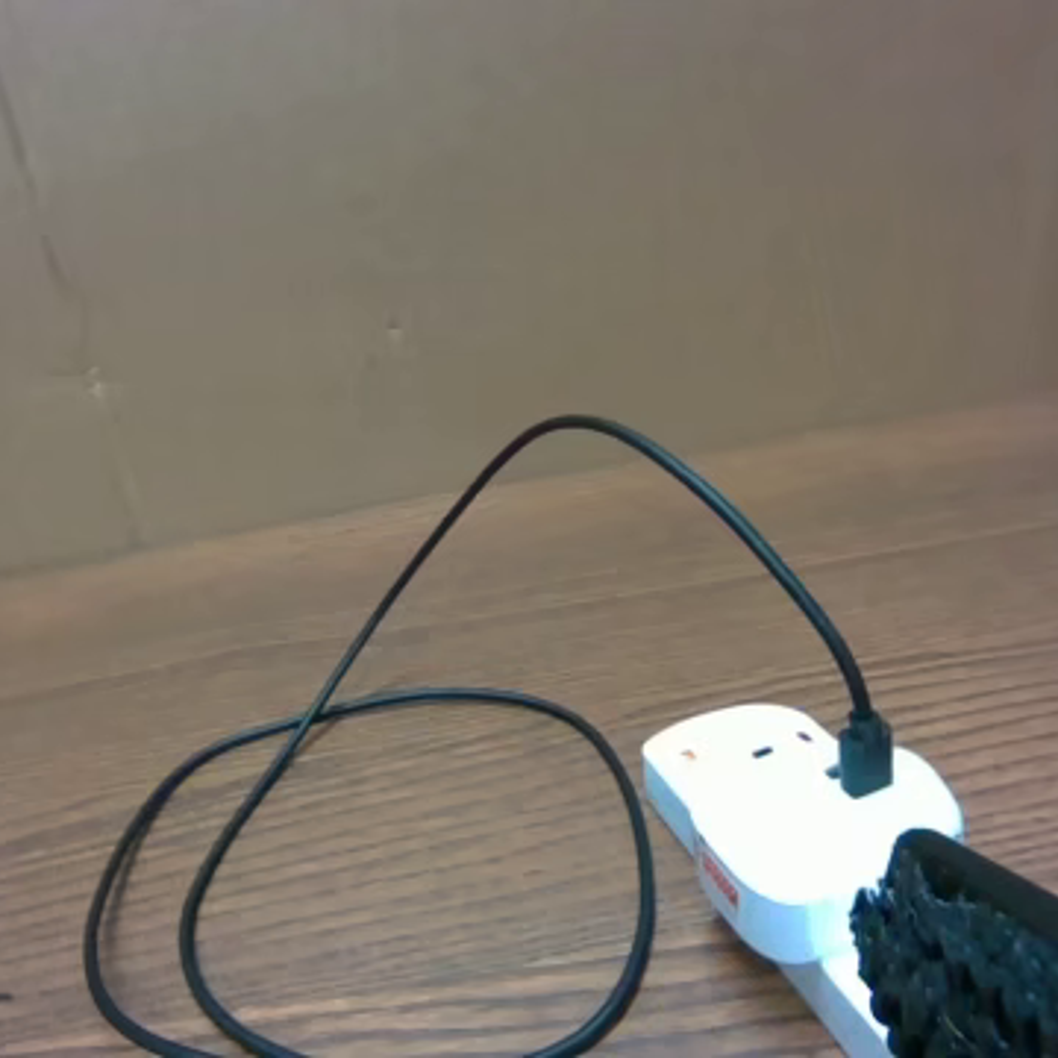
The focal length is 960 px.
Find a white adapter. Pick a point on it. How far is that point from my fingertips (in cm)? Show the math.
Where the fingertips would meet: at (418, 875), depth ≈ 9.5 cm
White adapter: at (786, 839), depth ≈ 26.1 cm
Forward = object depth - fingertip depth = 26.1 - 9.5 = 16.6 cm
Right of the fingertips ≈ 10.1 cm
Down from the fingertips ≈ 5.2 cm
Total distance = sqrt(forward^2 + right^2 + down^2) = sqrt(16.6^2 + 10.1^2 + 5.2^2) = 20.1 cm
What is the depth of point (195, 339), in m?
0.594
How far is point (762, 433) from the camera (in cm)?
63.8
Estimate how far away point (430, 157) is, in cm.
55.9
